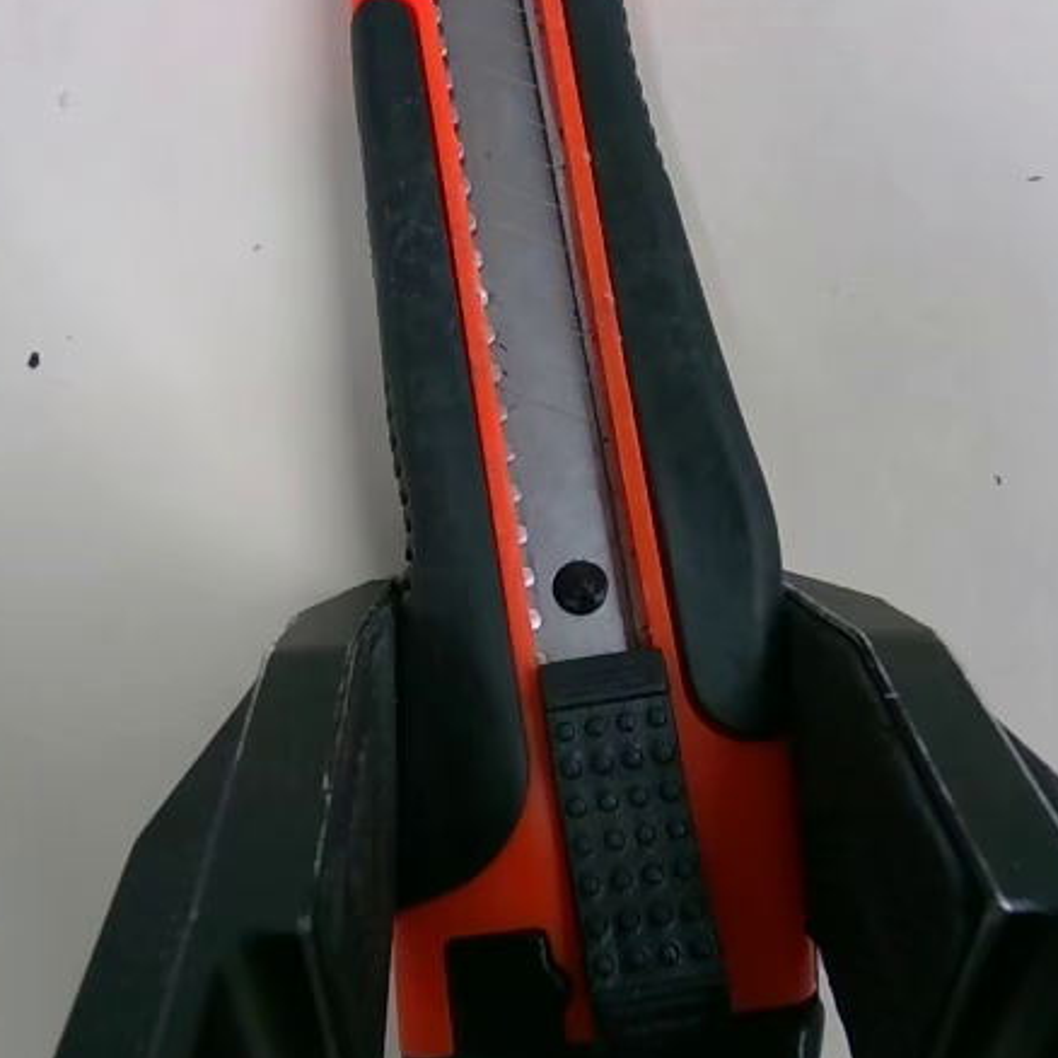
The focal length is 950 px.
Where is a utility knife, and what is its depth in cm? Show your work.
Pixel: (535, 399)
Opposite edges: (408, 573), (777, 557)
Size in the image = √((777 - 408)² + (573 - 557)²) = 369 px
True size ≈ 3.2 cm
Depth = focal length × true size / size in the image = 950 × 3.2 / 369 = 8.2 cm
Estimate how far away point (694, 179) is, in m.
0.117
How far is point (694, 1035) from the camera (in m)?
0.075
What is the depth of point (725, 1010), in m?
0.075
